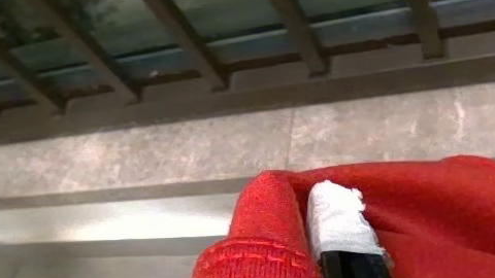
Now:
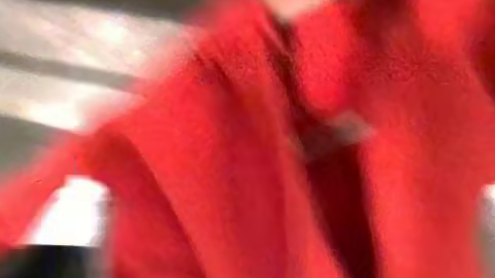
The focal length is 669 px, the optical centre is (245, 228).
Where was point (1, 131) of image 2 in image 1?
[46, 255]
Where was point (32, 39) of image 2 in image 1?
[29, 180]
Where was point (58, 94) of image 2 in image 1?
[77, 216]
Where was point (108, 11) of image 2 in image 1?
[87, 136]
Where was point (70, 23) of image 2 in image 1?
[58, 155]
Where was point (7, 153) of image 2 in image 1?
[59, 274]
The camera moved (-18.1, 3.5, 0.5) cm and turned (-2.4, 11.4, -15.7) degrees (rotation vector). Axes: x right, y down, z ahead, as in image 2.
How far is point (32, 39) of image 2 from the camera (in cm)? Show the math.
In image 1: (29, 180)
Lens distortion: small
Without the rotation = (29, 180) rotated by (2.4, -11.4, 15.7) degrees = (-102, 65)
Disparity in x = -102 - 32 = -134 px
Pixels from centre = -102 - 245 = -347 px
Depth = (focal length * move right - pixels from centre * move ahead) / disparity = (669 * (-18.1) - (-347) * 0.5) / (-134) = (-12108.9 - (-173.5)) / (-134) = -11935.4 / (-134) = 89.1 cm
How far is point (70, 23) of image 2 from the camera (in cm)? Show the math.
In image 1: (58, 155)
Lens distortion: small
Without the rotation = (58, 155) rotated by (2.4, -11.4, 15.7) degrees = (-62, 49)
Disparity in x = -62 - 70 = -132 px
Pixels from centre = -62 - 245 = -307 px
Depth = (focal length * move right - pixels from centre * move ahead) / disparity = (669 * (-18.1) - (-307) * 0.5) / (-132) = (-12108.9 - (-153.5)) / (-132) = -11955.4 / (-132) = 90.6 cm
